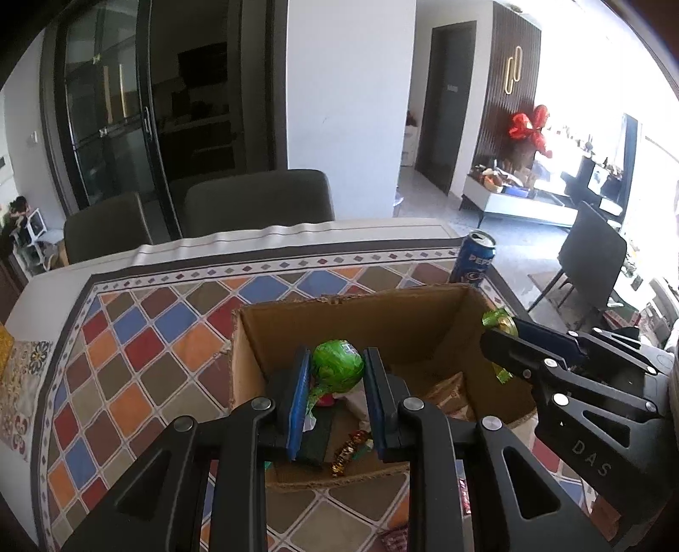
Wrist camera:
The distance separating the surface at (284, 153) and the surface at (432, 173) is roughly 252.9 centimeters.
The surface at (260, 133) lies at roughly 118.2 centimeters from the camera.
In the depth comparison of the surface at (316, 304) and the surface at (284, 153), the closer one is the surface at (316, 304).
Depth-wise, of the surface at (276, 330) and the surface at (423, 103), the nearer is the surface at (276, 330).
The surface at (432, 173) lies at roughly 299.2 centimeters from the camera.
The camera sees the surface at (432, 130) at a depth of 279.3 centimeters.
